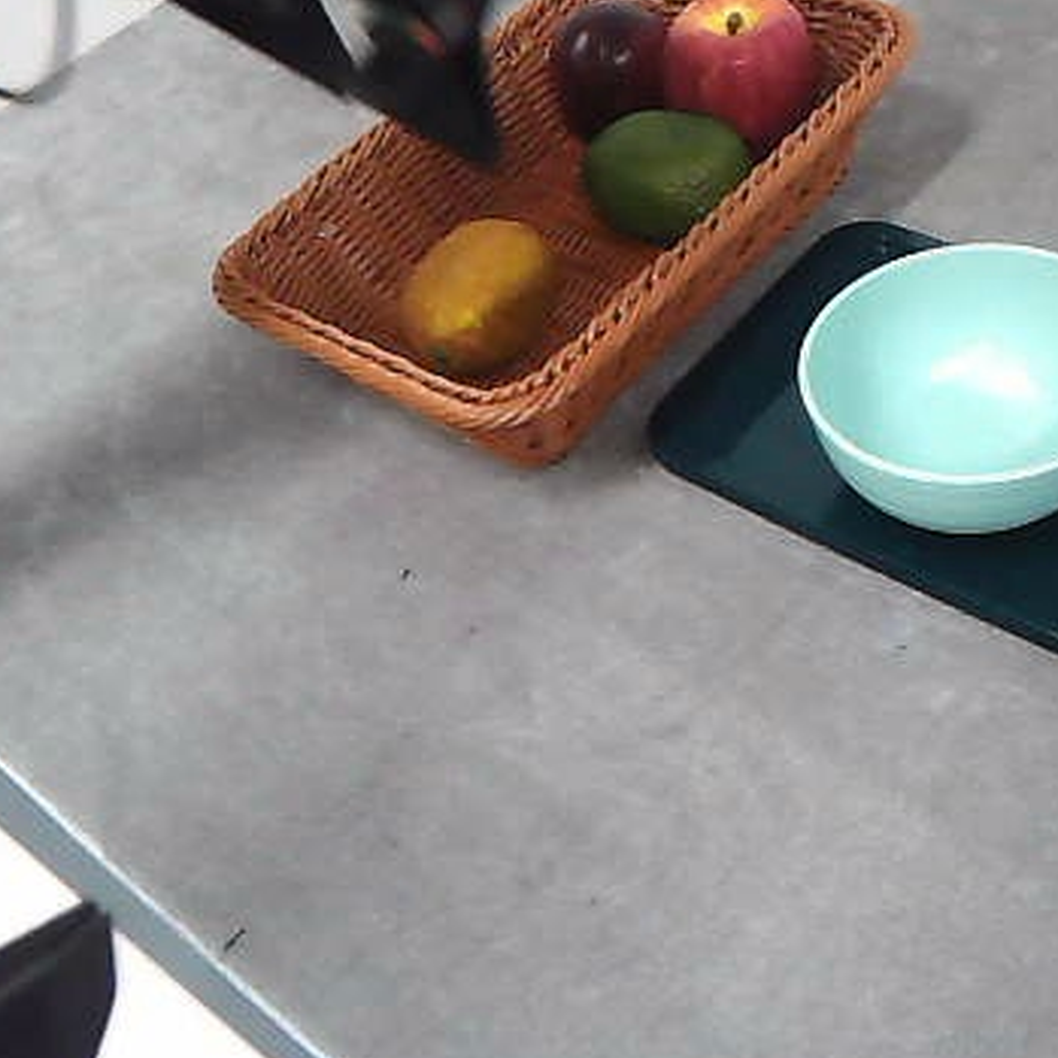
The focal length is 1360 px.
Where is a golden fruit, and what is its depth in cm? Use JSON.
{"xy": [483, 295], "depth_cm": 55.5}
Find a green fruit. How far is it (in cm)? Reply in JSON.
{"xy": [668, 174], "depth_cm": 57.6}
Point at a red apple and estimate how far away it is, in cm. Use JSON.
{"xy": [744, 53], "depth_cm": 58.8}
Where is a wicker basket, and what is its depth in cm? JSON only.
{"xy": [350, 216], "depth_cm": 61.5}
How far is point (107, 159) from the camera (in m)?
0.77
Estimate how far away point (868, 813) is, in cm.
44.1
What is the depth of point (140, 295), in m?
0.69
